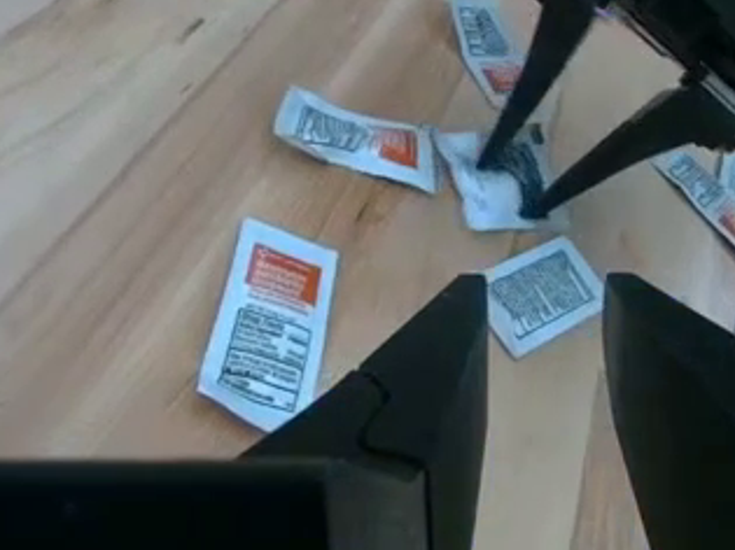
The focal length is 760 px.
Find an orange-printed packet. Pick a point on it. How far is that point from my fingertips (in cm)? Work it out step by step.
Where the fingertips would meet: at (551, 313), depth ≈ 11.0 cm
Orange-printed packet: at (267, 348), depth ≈ 20.7 cm
Forward = object depth − fingertip depth = 20.7 − 11.0 = 9.7 cm
Right of the fingertips ≈ -6.9 cm
Down from the fingertips ≈ 2.7 cm
Total distance = √(forward² + right² + down²) = √(9.7² + (-6.9)² + 2.7²) = 12.2 cm
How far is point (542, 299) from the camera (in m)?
0.268
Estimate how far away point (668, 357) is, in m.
0.079
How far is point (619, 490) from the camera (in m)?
0.236
